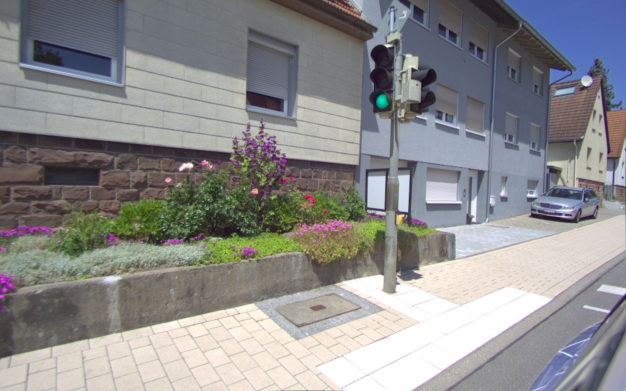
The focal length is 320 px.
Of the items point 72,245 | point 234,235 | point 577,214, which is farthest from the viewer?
point 577,214

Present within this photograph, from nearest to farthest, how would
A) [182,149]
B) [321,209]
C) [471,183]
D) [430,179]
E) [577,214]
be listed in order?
1. [321,209]
2. [182,149]
3. [430,179]
4. [471,183]
5. [577,214]

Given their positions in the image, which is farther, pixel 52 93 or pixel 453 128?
pixel 453 128

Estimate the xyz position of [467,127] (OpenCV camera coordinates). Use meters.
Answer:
(5.90, -2.28, 12.02)

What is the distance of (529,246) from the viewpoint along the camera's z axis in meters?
8.18

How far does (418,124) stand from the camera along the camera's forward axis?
1005cm

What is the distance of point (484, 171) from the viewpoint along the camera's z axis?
13135 mm

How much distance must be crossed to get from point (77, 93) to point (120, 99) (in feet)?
1.77

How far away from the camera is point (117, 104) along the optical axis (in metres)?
4.98

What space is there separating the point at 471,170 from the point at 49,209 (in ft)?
43.1

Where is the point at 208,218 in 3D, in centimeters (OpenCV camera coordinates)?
(-135, 35, 438)

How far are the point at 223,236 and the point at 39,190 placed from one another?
8.37 feet

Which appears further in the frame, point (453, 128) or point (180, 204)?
point (453, 128)

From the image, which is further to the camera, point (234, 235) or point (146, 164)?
point (146, 164)

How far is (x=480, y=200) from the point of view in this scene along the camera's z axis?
43.5 feet

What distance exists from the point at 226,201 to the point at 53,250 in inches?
78.3

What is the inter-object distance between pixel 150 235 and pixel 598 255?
9.16 meters

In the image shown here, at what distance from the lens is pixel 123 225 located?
4090 mm

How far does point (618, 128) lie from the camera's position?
105ft

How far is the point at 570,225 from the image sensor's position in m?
12.6

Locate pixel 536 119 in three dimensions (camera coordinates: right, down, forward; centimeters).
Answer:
(1144, -347, 1623)

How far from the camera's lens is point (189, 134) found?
570cm

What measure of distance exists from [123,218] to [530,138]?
17.7 meters
